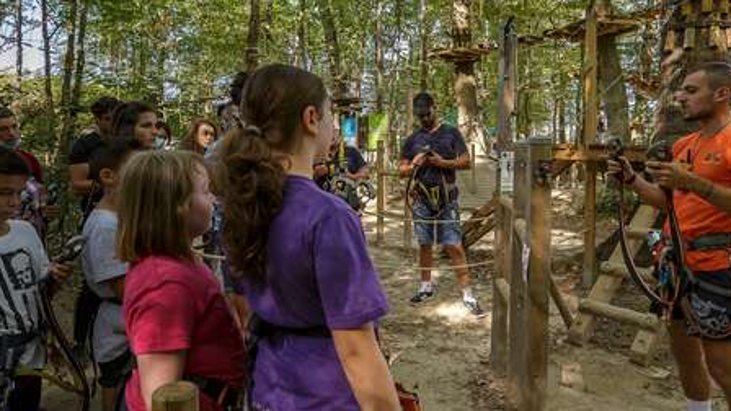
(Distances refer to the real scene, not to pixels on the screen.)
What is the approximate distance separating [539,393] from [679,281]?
87cm

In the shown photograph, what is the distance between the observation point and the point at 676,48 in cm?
468

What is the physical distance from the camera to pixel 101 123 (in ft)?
13.7

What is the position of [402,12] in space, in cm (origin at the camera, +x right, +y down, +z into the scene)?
(184, -960, 2541)

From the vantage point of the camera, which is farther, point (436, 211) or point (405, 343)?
point (436, 211)

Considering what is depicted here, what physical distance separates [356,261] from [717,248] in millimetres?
2149

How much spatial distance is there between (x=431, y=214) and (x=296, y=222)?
14.9 feet

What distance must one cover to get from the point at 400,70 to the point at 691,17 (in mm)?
23253

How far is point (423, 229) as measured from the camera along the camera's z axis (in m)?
5.49

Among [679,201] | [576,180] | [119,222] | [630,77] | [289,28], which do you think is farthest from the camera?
[289,28]

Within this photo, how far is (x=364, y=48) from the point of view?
91.3 ft

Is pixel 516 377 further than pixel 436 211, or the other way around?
pixel 436 211

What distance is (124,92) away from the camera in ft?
31.9

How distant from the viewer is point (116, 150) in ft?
8.46

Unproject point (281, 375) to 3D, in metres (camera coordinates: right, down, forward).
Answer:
(-0.20, 0.40, 1.26)

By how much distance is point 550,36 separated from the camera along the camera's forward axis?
6.56m

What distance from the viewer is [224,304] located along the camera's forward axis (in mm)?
1516

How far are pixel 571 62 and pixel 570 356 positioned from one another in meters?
19.5

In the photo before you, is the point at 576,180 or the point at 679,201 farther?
the point at 576,180

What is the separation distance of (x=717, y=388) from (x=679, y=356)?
132cm

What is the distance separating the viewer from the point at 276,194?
116 cm

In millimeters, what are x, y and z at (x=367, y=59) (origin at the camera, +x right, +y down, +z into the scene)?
(157, -8101, 28540)

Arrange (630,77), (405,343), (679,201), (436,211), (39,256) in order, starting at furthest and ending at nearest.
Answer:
(630,77) > (436,211) > (405,343) > (679,201) > (39,256)
